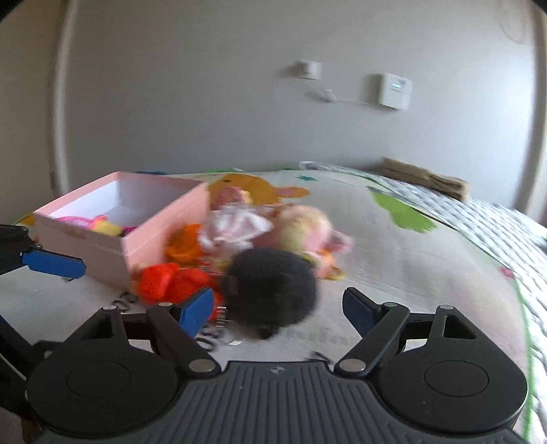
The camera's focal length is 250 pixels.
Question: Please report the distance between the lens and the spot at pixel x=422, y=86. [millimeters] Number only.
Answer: 921

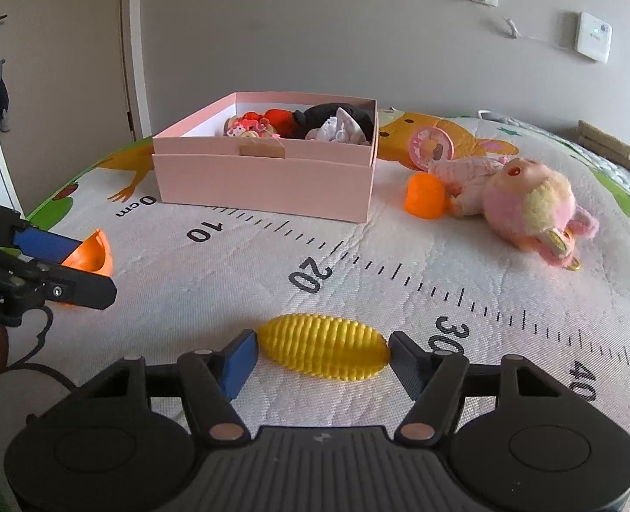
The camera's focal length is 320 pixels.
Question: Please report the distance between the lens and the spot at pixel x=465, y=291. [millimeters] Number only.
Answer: 214

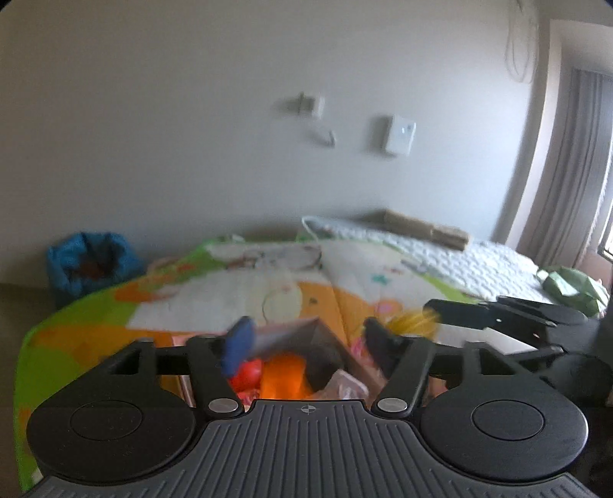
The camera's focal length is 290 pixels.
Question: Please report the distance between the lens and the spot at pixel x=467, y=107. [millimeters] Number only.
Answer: 1158

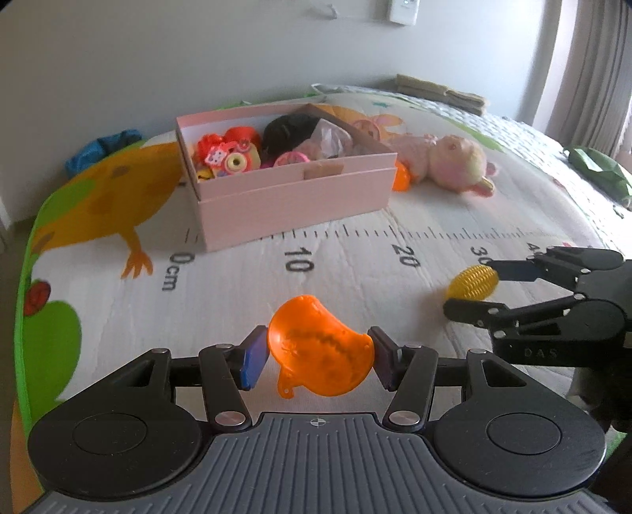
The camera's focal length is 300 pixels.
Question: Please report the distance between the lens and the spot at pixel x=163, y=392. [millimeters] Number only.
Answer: 67

